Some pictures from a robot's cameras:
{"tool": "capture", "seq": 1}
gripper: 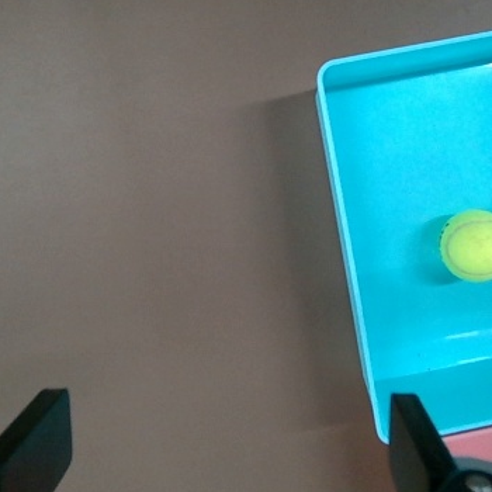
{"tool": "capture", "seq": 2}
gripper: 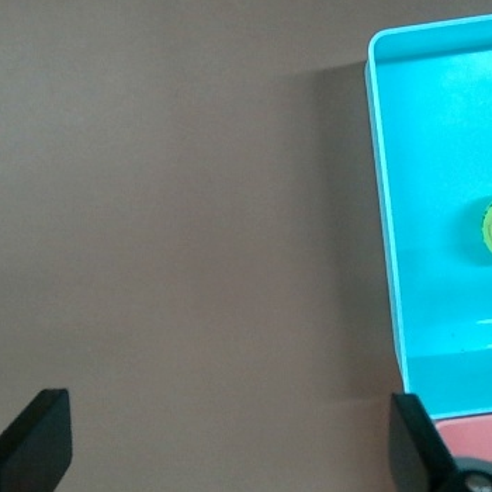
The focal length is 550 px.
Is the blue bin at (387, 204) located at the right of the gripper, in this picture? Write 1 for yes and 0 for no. 1
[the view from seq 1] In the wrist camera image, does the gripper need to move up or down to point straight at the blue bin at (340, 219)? up
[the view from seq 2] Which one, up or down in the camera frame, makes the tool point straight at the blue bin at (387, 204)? up
